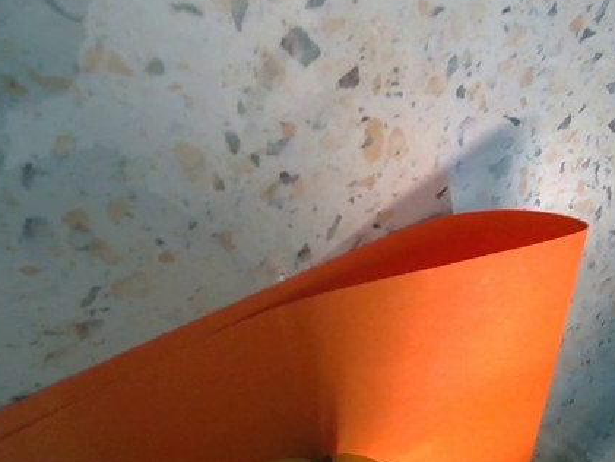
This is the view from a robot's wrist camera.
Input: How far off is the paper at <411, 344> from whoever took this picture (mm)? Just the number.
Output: 86
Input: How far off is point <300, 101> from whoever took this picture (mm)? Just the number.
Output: 66
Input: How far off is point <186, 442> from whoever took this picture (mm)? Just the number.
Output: 73
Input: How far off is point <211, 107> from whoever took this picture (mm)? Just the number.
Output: 61
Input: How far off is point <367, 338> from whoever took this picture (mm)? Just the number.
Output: 81
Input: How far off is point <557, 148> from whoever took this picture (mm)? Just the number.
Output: 93
